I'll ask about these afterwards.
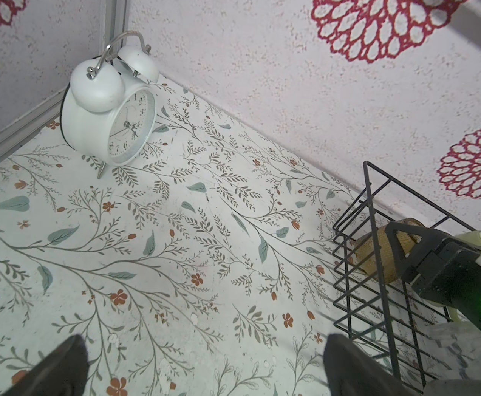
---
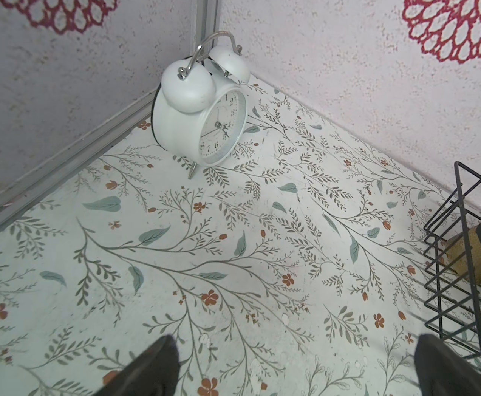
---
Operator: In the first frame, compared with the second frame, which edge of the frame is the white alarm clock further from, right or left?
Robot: right
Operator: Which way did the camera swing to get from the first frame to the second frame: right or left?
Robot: left
